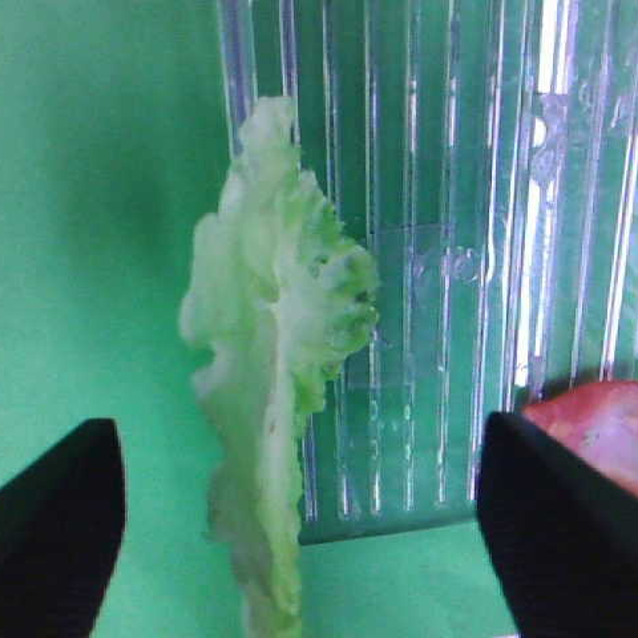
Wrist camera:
Which ways, and how much each, should the gripper shift so its fingertips land on the lettuce (centimeters)? A rough figure will do. Answer in a sentence. Answer: You'd move 1 centimeter left, 3 centimeters up and 1 centimeter back.
